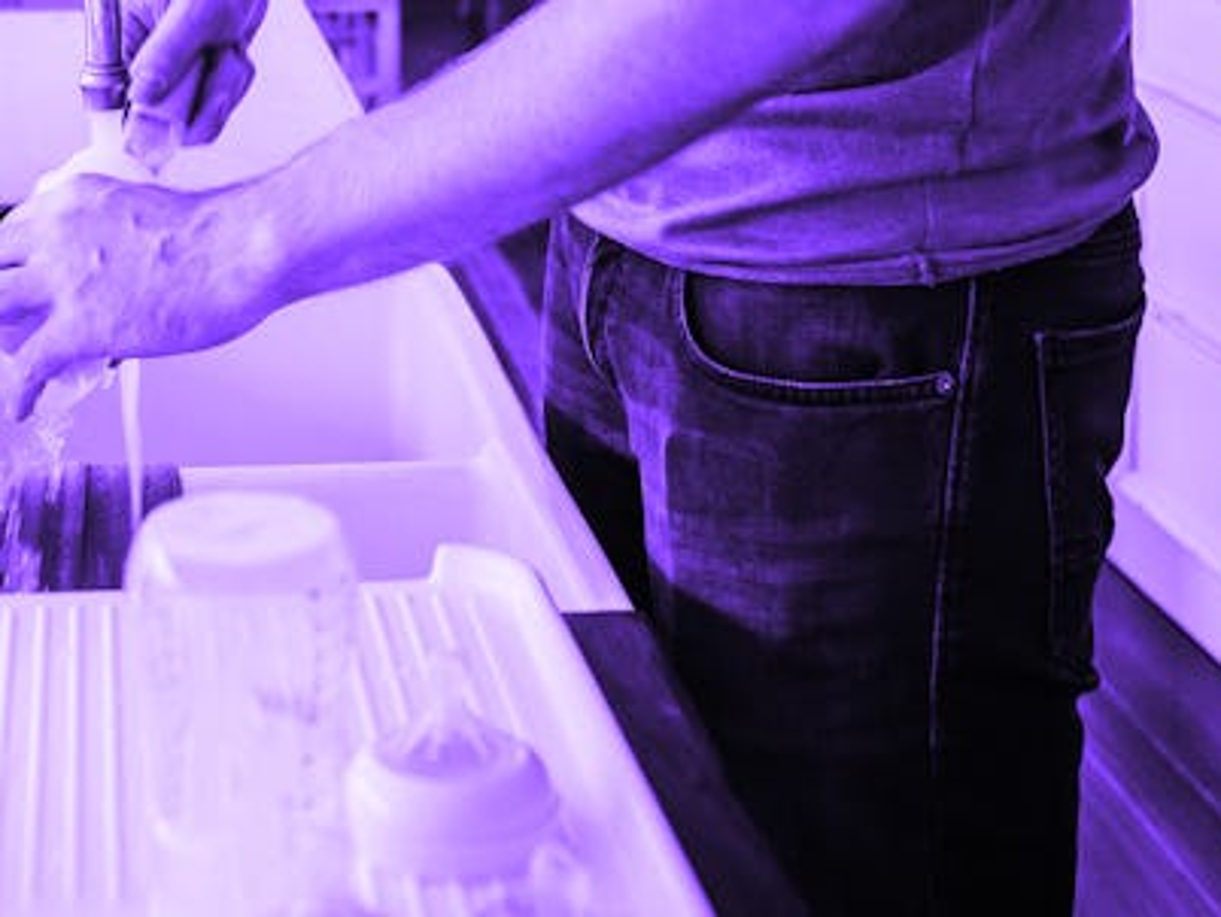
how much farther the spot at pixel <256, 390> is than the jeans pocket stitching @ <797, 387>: 0.4 m
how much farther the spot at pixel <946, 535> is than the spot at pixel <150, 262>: 0.2 m
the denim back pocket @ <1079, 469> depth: 1.6 m
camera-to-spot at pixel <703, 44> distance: 1.3 m
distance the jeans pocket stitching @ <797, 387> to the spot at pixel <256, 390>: 0.5 m
